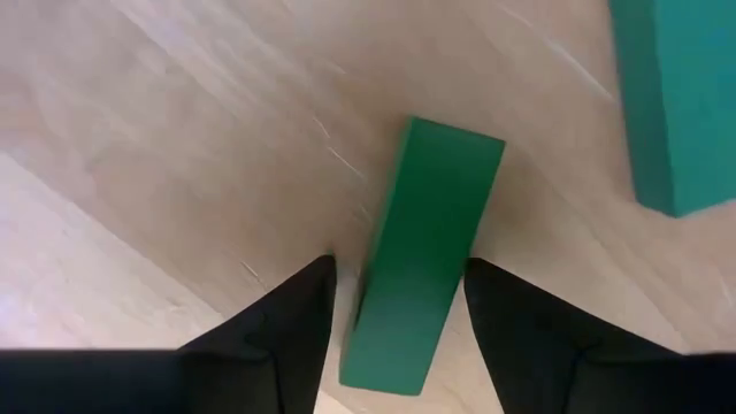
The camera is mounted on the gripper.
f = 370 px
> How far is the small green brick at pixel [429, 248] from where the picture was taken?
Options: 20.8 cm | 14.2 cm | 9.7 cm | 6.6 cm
9.7 cm
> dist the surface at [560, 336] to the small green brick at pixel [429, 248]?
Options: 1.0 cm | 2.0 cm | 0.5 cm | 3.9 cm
3.9 cm
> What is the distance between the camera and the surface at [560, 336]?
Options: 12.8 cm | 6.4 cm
6.4 cm
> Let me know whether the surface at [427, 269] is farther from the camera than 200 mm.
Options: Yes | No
No
